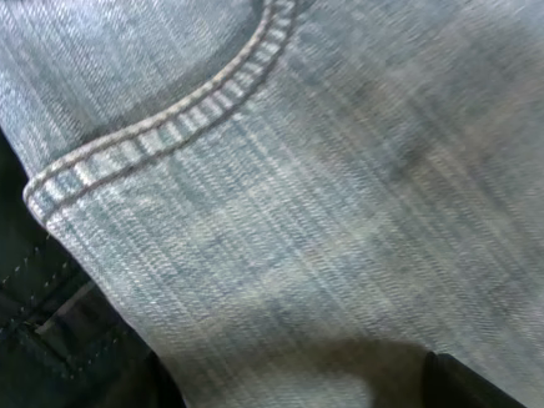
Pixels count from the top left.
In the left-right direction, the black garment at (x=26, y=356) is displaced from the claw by seven centimetres to the left.
